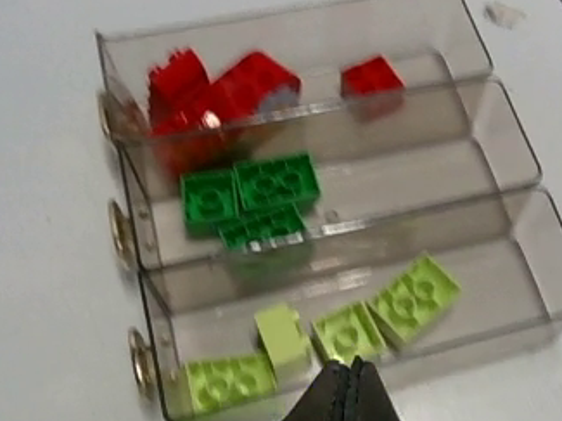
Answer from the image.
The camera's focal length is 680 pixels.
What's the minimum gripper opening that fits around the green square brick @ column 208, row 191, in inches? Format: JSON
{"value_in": 1.3}

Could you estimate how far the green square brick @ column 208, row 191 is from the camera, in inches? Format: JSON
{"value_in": 16.0}

